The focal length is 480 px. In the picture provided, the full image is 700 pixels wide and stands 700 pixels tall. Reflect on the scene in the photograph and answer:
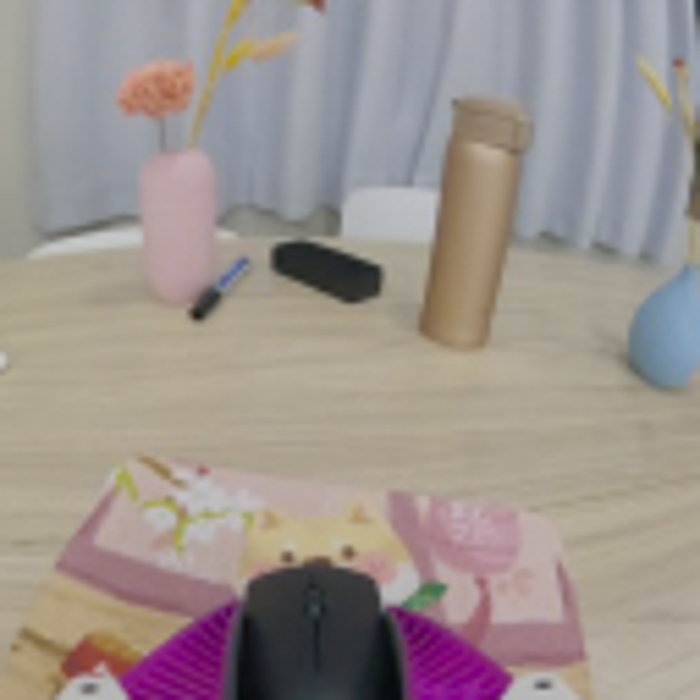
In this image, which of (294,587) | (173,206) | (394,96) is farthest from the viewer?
(394,96)

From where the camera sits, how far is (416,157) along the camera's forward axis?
102.7cm

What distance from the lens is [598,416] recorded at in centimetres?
35.9

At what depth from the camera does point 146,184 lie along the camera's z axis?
1.264 ft

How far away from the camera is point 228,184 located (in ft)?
3.124

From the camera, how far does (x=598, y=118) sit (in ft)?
3.156

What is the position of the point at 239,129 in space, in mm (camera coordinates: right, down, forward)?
(-217, -467, 911)

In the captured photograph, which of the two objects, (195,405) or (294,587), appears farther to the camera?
(195,405)

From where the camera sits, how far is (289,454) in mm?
281

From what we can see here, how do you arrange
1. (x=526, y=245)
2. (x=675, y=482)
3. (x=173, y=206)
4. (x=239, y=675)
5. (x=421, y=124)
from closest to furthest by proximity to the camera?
(x=239, y=675)
(x=675, y=482)
(x=173, y=206)
(x=421, y=124)
(x=526, y=245)

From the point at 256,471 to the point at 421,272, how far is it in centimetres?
39.4

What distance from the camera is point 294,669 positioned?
0.351ft

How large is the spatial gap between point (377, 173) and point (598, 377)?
0.735m

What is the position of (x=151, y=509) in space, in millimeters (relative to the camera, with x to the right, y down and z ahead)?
(-103, 81, 226)

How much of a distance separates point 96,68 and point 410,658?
1.058 m

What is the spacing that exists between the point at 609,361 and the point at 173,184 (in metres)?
0.451

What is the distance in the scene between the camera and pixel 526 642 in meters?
0.180

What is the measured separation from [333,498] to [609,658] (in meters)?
0.171

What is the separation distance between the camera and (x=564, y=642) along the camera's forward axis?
180mm

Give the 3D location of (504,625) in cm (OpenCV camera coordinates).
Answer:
(7.4, 12.3, 18.7)

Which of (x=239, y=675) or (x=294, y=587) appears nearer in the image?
(x=239, y=675)

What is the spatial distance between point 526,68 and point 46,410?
1.149 metres

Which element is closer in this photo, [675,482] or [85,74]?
[675,482]
